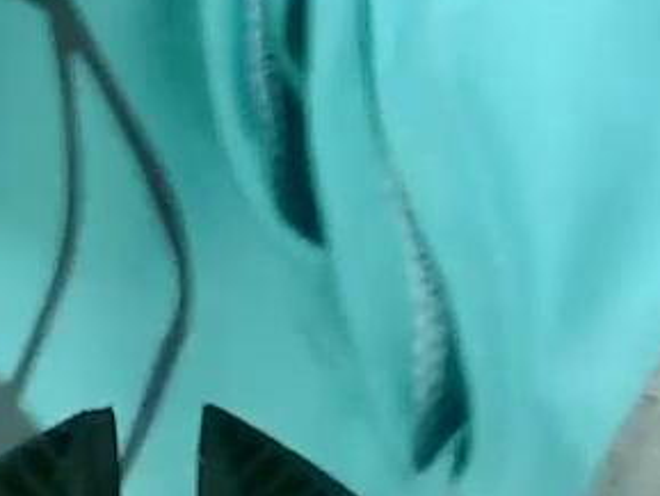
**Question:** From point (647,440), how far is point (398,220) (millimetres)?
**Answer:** The direct distance between point (647,440) and point (398,220) works out to 55 mm.

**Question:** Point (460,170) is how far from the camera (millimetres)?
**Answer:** Point (460,170) lies at roughly 153 mm from the camera.

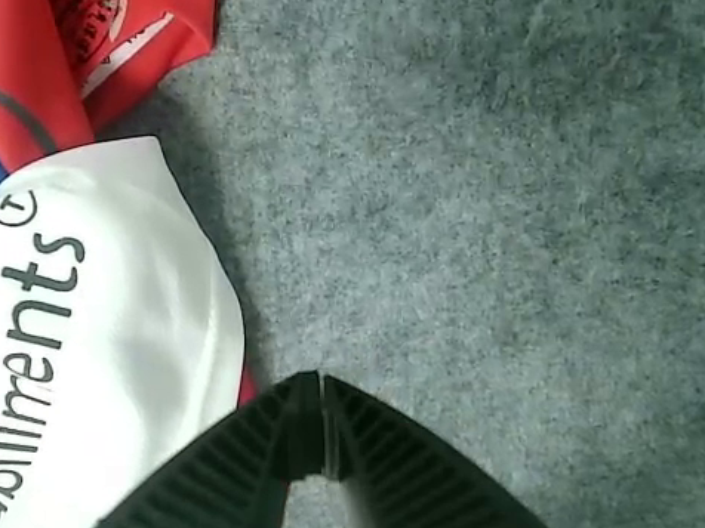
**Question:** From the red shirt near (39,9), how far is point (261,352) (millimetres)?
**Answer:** The direct distance between the red shirt near (39,9) and point (261,352) works out to 125 mm.

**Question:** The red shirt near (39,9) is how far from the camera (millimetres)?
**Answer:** The red shirt near (39,9) lies at roughly 178 mm from the camera.

